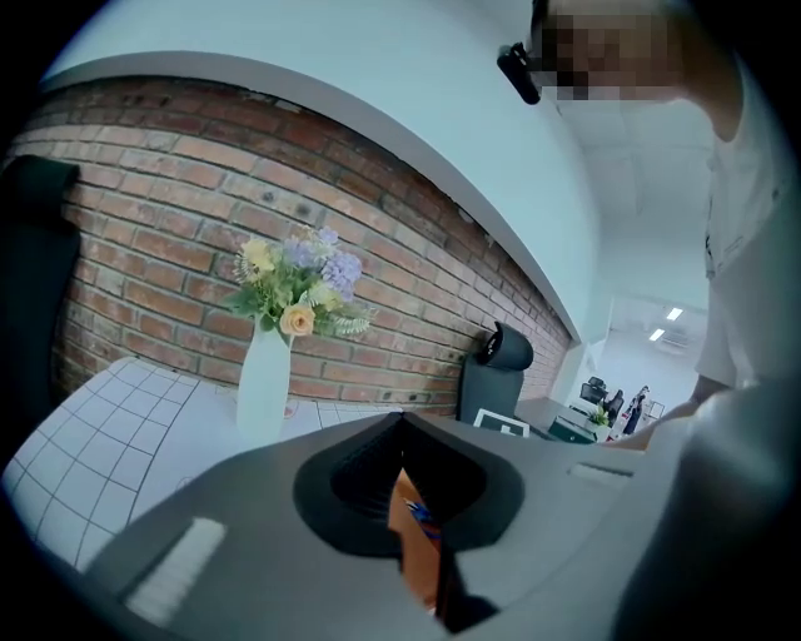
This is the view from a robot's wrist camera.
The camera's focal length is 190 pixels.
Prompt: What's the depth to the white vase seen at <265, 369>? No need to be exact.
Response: 264 mm from the camera.

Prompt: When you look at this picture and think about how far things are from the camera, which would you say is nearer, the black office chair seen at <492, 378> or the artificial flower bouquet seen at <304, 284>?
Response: Closer: the artificial flower bouquet

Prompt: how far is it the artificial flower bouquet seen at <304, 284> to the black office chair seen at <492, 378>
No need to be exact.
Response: Looks like 698 mm.

